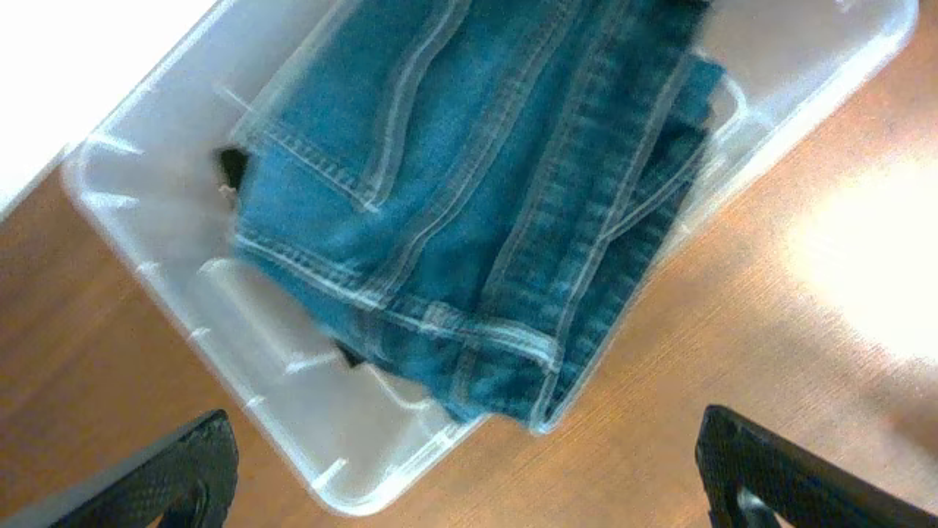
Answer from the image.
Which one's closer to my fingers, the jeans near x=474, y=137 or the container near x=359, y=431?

the jeans

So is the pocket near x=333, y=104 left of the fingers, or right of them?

left

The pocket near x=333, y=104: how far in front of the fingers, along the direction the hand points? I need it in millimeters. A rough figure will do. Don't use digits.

one hundred ninety-nine millimetres

